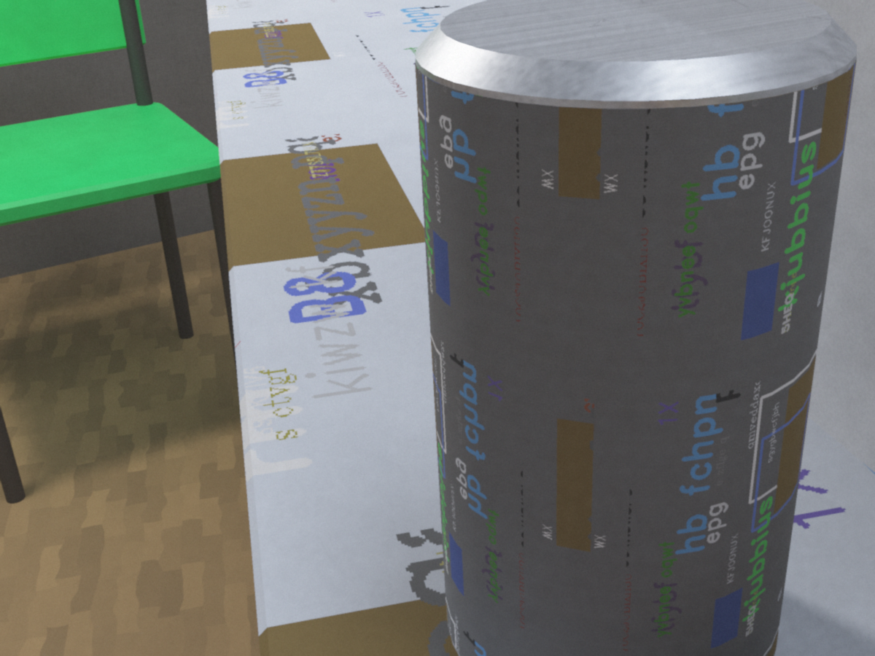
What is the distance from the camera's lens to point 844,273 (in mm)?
254

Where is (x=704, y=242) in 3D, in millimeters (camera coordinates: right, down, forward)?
(36, -12, 140)

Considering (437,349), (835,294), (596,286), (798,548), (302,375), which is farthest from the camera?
(302,375)

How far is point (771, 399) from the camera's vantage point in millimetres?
158

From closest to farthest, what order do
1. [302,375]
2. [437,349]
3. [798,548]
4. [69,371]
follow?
[437,349] → [798,548] → [302,375] → [69,371]

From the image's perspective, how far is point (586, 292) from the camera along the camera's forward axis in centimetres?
14.5

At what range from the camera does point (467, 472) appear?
0.175 metres

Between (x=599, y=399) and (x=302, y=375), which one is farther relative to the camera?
(x=302, y=375)

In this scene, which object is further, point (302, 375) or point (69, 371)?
point (69, 371)

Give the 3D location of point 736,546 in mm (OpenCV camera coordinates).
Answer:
(48, 35, 168)

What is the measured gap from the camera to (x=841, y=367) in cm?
26.1

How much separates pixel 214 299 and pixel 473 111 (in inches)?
82.19

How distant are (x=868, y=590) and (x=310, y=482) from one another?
132 millimetres

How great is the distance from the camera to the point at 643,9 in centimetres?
16.3

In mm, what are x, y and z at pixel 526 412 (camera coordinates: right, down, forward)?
(14, 13, 158)

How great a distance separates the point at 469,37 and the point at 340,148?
369 millimetres

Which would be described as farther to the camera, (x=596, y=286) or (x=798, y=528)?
(x=798, y=528)

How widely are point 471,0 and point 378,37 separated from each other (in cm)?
14.7

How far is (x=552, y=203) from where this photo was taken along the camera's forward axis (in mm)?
141

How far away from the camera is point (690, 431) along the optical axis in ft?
0.505

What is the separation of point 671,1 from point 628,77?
4.3 cm

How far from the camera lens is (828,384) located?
0.878ft
